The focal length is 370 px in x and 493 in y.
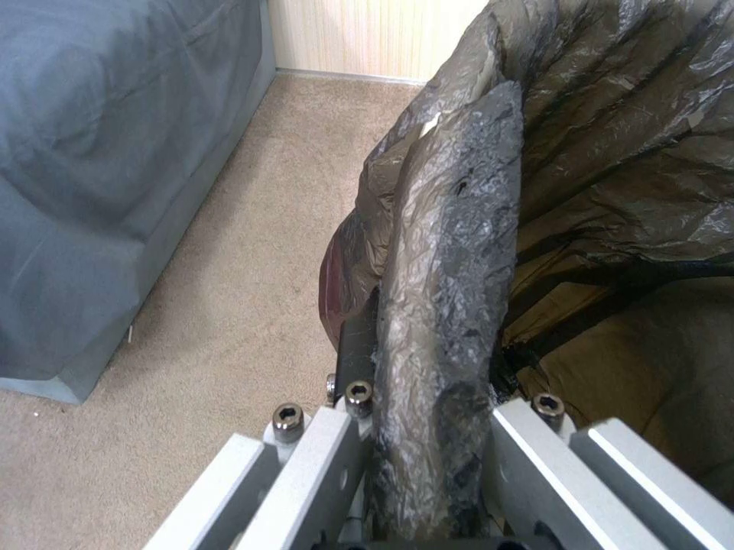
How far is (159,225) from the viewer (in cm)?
61.4

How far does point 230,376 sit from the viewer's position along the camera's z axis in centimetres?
56.4

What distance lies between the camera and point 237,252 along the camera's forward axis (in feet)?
2.274

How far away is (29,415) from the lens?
0.535m

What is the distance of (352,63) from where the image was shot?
1.006m

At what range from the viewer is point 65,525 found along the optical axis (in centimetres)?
46.1

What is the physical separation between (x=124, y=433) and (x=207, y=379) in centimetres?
12.0

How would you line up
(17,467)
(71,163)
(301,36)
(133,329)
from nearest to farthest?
1. (71,163)
2. (17,467)
3. (133,329)
4. (301,36)

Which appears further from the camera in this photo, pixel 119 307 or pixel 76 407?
pixel 76 407

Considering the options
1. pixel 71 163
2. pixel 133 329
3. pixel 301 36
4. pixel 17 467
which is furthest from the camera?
pixel 301 36

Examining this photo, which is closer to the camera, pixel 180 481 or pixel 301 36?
pixel 180 481

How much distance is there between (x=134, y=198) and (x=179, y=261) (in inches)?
7.46

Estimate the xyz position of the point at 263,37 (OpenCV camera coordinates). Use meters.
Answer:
(-0.254, -0.449, 0.917)

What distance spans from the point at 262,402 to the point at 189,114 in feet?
1.212

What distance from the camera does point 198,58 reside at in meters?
0.612

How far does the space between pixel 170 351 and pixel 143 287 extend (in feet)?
0.337

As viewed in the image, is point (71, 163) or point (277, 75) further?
point (277, 75)

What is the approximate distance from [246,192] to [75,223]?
1.258 ft

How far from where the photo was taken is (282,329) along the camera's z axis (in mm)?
606

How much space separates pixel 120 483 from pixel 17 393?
0.221 meters

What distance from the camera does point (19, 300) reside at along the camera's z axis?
376mm

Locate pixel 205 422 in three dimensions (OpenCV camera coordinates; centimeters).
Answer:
(-22.9, 15.5, 52.7)

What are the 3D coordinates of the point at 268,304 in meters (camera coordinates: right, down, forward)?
(-0.165, 0.034, 0.633)
